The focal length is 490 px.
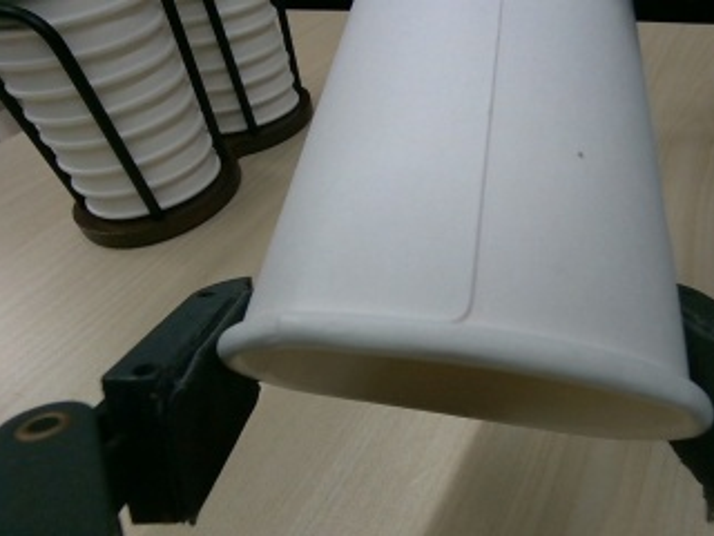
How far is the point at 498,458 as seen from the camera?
0.17m

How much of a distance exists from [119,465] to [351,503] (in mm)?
114

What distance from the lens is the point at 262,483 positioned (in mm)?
176

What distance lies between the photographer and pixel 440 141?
60 millimetres

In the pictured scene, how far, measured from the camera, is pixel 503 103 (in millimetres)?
62

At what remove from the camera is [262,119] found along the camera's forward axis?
355mm

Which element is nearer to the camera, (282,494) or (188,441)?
(188,441)

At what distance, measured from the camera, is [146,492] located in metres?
0.07

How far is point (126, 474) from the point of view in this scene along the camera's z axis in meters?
0.07

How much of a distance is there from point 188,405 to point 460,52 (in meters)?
0.06

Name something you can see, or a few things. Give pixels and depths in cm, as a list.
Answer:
- cup (485, 213): 5.6 cm

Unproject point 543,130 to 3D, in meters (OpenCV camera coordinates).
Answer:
(0.024, -0.018, 0.060)

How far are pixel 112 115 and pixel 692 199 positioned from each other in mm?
303

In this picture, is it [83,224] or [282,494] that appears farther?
[83,224]

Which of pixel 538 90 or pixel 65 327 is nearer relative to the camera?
pixel 538 90

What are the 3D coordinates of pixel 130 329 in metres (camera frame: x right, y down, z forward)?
(-0.111, 0.030, 0.249)

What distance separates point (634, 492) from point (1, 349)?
0.29 m

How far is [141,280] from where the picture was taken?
10.86 inches
